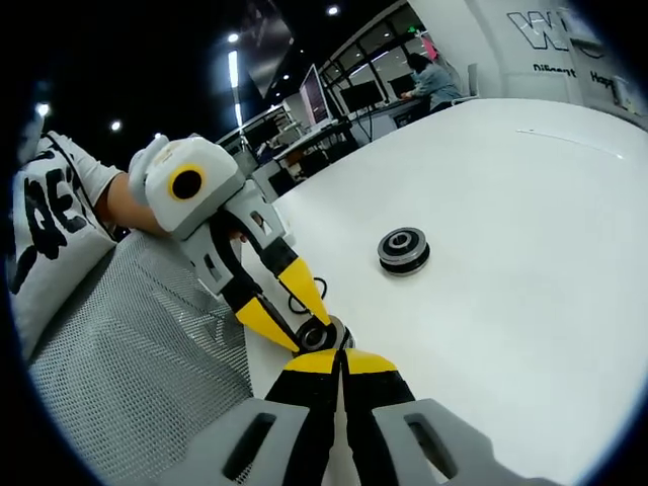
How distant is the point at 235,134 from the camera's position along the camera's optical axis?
4.062 metres

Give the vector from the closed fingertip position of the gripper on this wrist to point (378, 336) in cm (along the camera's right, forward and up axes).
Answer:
(2.6, 0.7, 0.3)

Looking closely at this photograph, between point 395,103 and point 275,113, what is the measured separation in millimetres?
3527

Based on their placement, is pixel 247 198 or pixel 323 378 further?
pixel 247 198

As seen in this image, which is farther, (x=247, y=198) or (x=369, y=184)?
(x=369, y=184)

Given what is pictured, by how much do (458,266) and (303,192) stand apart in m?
0.431

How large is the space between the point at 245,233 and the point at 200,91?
3.937 meters

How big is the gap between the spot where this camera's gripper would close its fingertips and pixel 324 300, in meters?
0.065

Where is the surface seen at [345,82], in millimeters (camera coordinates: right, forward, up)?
(235, 3332, 3318)

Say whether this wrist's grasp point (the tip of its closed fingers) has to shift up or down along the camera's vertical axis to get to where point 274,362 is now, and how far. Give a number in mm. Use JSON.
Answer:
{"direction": "down", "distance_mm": 32}

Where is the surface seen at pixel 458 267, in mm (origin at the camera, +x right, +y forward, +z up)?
(93, 141, -14)

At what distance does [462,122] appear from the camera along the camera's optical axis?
0.439m

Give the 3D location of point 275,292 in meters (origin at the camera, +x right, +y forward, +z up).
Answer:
(-0.066, 0.234, -0.050)

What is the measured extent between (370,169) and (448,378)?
15.89 inches

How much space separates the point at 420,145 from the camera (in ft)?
1.324

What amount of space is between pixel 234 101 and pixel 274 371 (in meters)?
4.600

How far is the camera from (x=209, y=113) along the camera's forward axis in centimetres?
302.8

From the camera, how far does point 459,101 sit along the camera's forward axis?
1.291m

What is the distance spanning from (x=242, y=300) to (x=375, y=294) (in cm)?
10.0

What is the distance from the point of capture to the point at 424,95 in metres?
1.499

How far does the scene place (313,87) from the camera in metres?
0.641

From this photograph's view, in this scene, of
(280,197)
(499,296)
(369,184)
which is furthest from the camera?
(280,197)

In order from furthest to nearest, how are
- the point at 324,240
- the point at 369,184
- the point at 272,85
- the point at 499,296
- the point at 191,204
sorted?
the point at 272,85, the point at 369,184, the point at 324,240, the point at 191,204, the point at 499,296

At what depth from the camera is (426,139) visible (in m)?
0.420

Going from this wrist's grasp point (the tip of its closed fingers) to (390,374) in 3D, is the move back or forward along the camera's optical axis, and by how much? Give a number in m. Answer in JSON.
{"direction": "back", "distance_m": 0.045}

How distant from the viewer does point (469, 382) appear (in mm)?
79

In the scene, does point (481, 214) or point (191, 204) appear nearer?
point (191, 204)
